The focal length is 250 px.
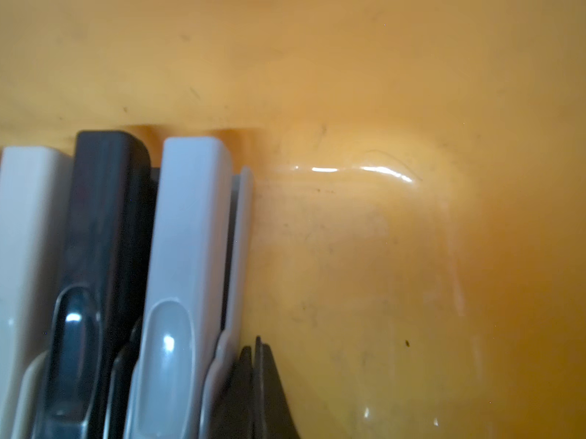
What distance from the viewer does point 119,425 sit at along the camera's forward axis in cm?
6.9

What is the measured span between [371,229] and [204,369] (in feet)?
0.270

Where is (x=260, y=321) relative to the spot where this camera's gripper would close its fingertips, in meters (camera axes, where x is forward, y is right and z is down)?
(0.011, -0.007, -0.010)

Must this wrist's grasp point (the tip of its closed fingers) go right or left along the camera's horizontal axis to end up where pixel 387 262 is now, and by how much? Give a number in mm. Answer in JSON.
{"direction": "right", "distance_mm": 47}

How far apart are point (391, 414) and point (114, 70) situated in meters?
0.153

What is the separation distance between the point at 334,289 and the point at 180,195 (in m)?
0.072

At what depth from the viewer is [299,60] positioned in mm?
72

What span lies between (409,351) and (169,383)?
0.091 meters

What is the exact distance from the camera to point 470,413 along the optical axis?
0.104 meters

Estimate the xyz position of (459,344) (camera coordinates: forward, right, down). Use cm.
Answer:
(10.8, 6.5, 4.7)

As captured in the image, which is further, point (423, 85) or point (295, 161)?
point (295, 161)

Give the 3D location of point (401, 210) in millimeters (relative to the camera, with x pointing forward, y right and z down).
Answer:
(114, 46, -4)

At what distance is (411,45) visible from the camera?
69 mm

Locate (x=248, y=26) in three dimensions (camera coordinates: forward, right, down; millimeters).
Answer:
(62, -12, -46)

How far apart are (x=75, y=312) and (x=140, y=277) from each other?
20 millimetres

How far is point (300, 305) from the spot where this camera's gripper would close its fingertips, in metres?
0.023

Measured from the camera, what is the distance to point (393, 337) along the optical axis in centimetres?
10.7

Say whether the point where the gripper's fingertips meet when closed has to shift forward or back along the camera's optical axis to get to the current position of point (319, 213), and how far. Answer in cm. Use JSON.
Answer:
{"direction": "forward", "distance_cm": 1.8}

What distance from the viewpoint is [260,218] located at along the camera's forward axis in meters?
0.111

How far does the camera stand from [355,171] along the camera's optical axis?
114mm

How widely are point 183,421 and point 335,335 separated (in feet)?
0.207

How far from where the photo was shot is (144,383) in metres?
0.069

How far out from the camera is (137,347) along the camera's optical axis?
0.246 feet

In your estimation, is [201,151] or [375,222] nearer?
[201,151]

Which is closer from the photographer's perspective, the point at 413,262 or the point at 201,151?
the point at 201,151
